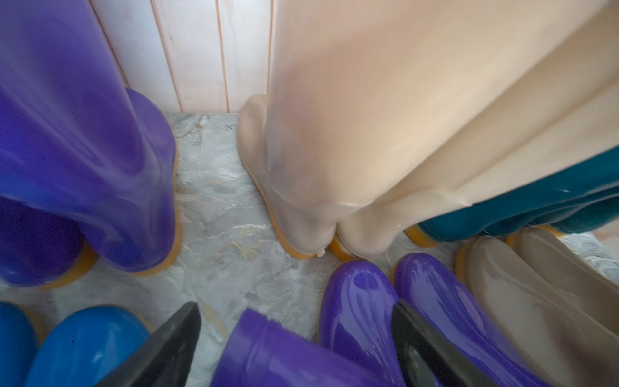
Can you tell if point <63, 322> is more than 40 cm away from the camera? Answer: No.
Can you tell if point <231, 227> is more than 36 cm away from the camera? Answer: No.
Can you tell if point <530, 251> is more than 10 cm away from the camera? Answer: Yes.
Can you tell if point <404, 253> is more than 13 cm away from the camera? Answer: Yes.
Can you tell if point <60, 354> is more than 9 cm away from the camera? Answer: Yes.
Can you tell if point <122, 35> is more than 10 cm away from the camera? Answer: Yes.
